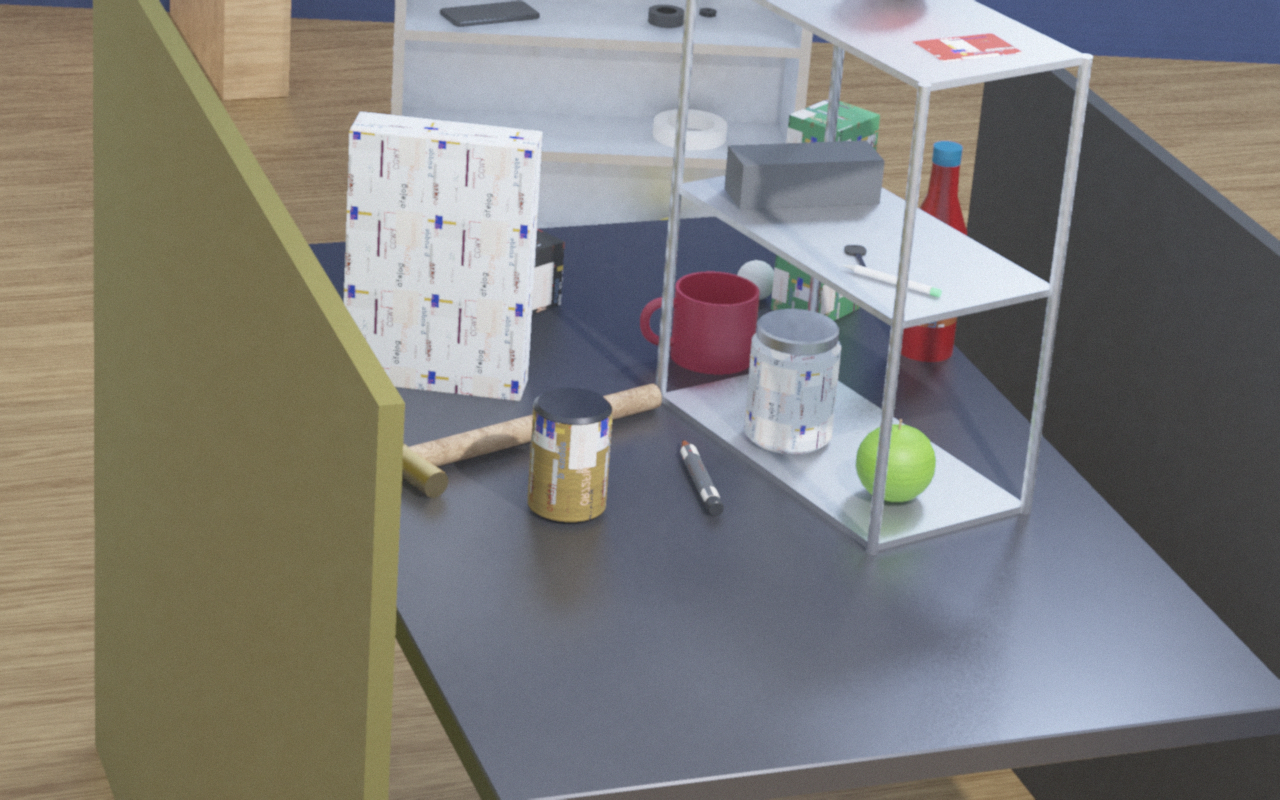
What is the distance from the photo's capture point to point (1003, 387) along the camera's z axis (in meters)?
3.874

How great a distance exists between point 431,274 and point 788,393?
376 mm

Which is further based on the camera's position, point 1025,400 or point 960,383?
point 1025,400

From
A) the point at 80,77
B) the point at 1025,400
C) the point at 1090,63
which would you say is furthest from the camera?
the point at 80,77

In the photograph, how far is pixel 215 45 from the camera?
18.941 ft

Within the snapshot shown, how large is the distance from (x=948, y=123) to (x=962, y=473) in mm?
2737

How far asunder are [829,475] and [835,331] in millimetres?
140

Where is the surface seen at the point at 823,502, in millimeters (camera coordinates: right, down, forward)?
(175, 98, 3156)

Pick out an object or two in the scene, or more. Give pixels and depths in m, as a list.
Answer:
- can (569,455): 3.061 m
- key (856,252): 3.118 m

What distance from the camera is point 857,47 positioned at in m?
2.963

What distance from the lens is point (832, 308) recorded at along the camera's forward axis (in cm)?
354.8

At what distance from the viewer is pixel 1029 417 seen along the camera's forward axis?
3.814 meters

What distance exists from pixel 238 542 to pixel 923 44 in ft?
2.497

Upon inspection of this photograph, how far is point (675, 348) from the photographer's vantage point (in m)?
3.431

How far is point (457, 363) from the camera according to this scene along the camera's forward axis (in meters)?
3.317

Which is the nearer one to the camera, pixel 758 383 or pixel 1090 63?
pixel 1090 63

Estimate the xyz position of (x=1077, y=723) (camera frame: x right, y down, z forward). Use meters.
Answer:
(0.374, 0.276, 2.832)

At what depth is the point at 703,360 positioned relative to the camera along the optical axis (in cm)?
341.1
